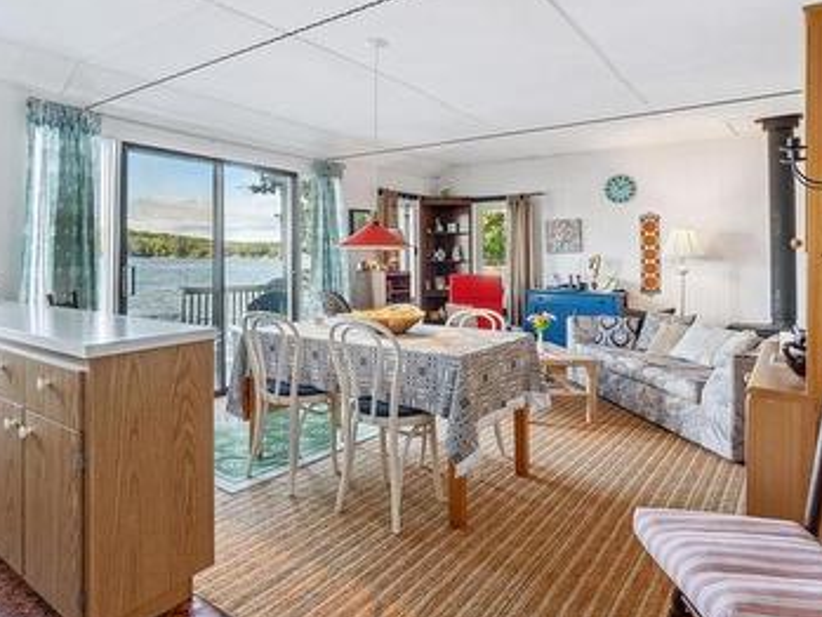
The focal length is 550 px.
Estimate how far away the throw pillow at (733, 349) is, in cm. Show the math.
Endpoints: (711, 363), (761, 339)
Actual span ≈ 39.5 cm
Apparent span = sqrt((761 - 711)^2 + (363 - 339)^2) = 55 px
Distance from the camera = focal length * actual span / apparent span = 550 * 39.5 / 55 = 395.0 cm
